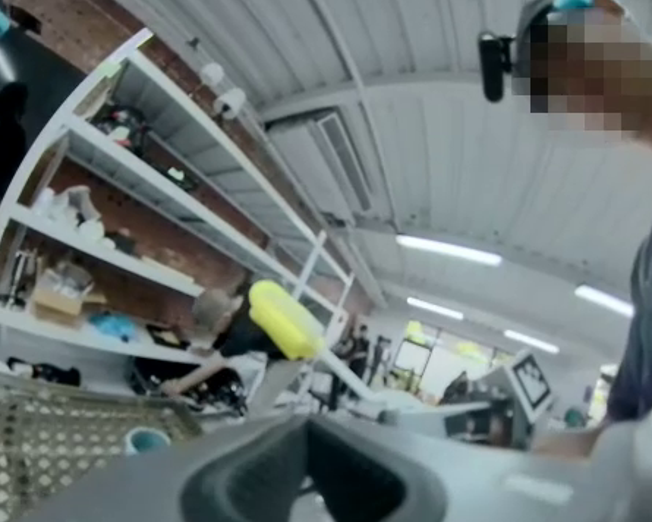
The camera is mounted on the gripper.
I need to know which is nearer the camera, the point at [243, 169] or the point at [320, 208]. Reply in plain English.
I'd say the point at [243, 169].
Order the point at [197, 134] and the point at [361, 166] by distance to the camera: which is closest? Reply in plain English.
The point at [197, 134] is closer to the camera.
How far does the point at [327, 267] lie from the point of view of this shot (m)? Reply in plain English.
Somewhere near 2.56 metres.
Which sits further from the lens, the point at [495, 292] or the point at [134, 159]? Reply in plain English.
I think the point at [495, 292].
